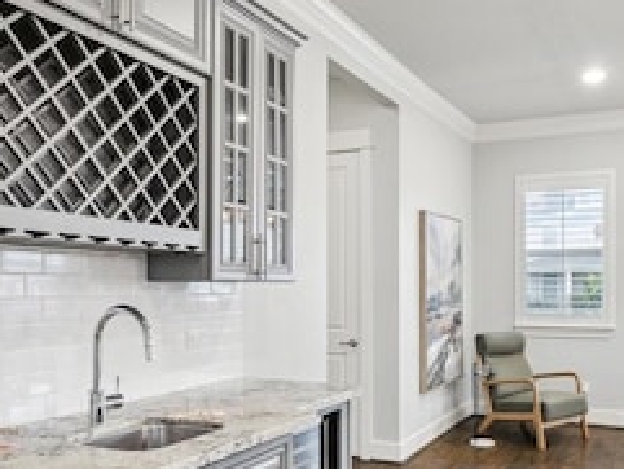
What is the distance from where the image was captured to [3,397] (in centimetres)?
212

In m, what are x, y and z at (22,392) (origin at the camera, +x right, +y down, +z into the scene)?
(-0.90, 0.51, 2.18)

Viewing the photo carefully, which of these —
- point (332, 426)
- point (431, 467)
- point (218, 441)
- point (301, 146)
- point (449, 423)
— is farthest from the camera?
point (449, 423)

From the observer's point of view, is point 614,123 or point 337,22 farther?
point 614,123

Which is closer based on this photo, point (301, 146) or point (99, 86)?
point (99, 86)

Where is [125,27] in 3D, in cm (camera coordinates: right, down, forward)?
(-55, -62, 215)

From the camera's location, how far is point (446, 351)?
575cm

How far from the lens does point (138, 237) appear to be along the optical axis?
7.34ft

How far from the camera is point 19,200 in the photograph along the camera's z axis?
190cm

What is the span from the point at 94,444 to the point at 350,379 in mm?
3115

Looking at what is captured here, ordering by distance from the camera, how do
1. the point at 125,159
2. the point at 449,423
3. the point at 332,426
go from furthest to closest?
the point at 449,423 → the point at 332,426 → the point at 125,159

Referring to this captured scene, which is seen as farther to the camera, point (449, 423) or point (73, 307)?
point (449, 423)

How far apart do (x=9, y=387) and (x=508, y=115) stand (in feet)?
17.1

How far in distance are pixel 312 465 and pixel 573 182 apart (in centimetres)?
459

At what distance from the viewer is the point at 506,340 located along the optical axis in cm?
580

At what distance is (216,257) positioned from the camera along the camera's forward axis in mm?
2567

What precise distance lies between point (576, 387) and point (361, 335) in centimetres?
244

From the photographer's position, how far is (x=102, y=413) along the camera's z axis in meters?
2.24

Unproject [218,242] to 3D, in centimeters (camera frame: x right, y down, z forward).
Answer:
(-33, 4, 257)

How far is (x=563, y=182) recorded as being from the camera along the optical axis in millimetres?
6237

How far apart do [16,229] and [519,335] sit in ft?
16.1

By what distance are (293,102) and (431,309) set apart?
8.82 ft

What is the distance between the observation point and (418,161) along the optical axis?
17.6ft
